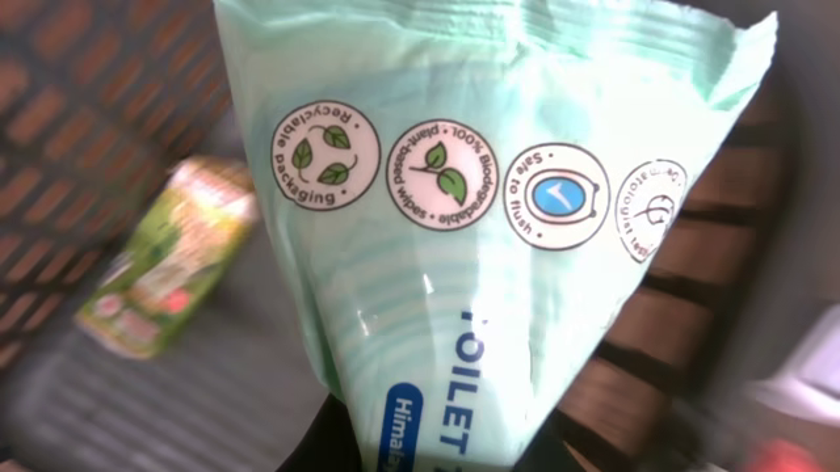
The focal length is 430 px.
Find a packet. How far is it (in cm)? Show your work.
Pixel: (167, 269)
Opposite edges: (137, 230), (214, 282)
Span in pixels = √((214 - 137)² + (282 - 230)²) = 93 px
Physical span ≈ 6.2 cm
Depth = focal length · physical span / span in pixels = 430 · 6.2 / 93 = 28.7 cm
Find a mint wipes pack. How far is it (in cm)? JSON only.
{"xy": [482, 135], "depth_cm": 8.0}
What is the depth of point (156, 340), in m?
0.279
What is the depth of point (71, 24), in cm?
16.3
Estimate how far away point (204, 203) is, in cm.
28.9
